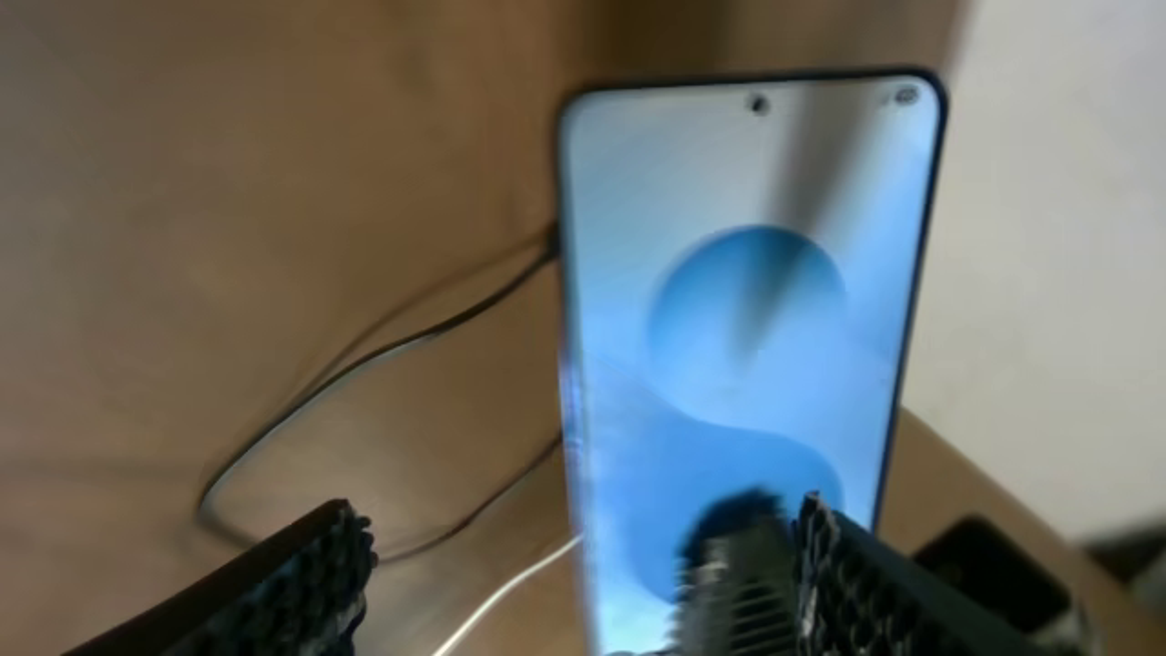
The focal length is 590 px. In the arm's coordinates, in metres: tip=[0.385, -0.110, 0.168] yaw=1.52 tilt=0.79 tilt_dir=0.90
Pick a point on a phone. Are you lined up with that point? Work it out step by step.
Phone: at (747, 184)
Going straight down, the gripper lands at: (232, 99)
Gap right in the picture ≈ 0.058 m
Gap up in the picture ≈ 0.028 m (measured in the arm's xy plane; from this camera angle, the point appears below the landing spot)
Picture right, in the arm's axes = (cos(yaw), sin(yaw)) = (cos(1.52), sin(1.52)) = (0.051, 0.999)
Picture up, in the arm's axes = (-sin(yaw), cos(yaw)) = (-0.999, 0.051)
Move = gap right * picture right + gap up * picture up = 0.058 * (0.051, 0.999) + 0.028 * (-0.999, 0.051) = (-0.025, 0.059) m
New position = tip + move = (0.385, -0.110) + (-0.025, 0.059) = (0.360, -0.051) m
Length of the move = sqrt((-0.025)^2 + 0.059^2) = 0.064 m
Lined up (within 0.02 m)? 0.064 >= 0.02, so no
